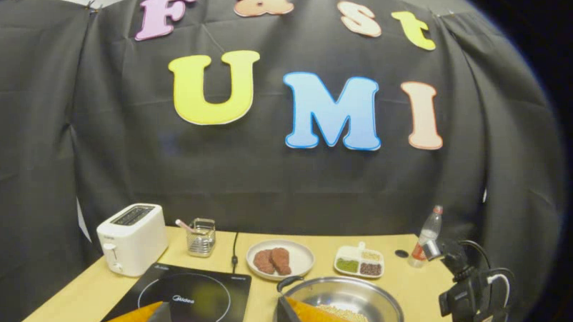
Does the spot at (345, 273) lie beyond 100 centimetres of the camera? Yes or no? no
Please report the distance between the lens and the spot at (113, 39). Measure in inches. 27.2 inches
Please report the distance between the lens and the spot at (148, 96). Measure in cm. 74.5 centimetres
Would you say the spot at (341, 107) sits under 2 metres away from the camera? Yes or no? yes
